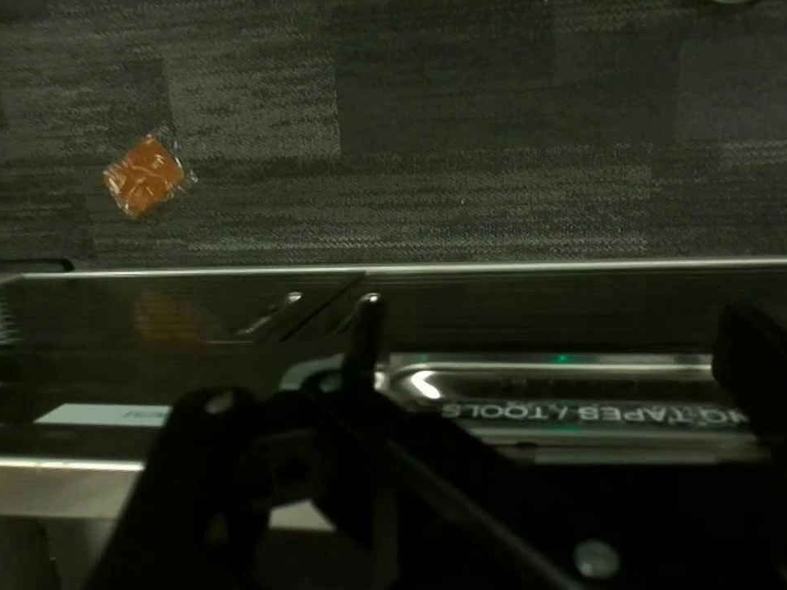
Let's figure out how wide the shiny orange wrapper is.
roughly 4.6 inches

